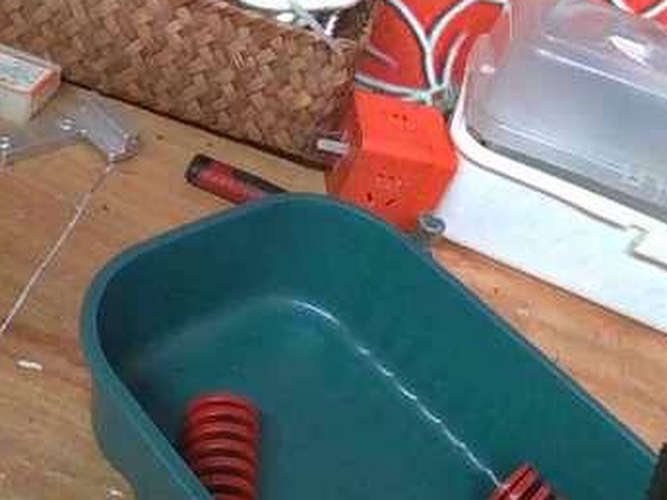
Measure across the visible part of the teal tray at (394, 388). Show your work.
Real size ≈ 20.9 cm
Edges: (99, 441), (638, 441)
Size in the image = 638 - 99 = 539 px
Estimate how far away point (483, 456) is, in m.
0.341
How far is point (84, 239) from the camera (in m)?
0.382
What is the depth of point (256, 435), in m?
0.297
